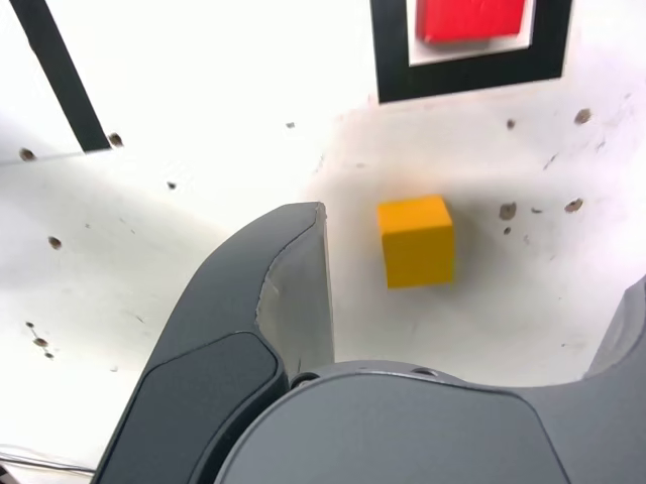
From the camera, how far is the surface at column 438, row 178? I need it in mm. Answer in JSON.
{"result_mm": 242}
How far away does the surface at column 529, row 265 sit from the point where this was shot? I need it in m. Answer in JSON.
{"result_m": 0.268}
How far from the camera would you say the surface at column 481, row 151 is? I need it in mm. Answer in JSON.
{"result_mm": 232}
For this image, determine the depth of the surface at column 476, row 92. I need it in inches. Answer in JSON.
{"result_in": 8.5}
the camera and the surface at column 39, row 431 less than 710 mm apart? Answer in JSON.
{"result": true}
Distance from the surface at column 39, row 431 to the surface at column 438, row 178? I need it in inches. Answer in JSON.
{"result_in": 19.0}
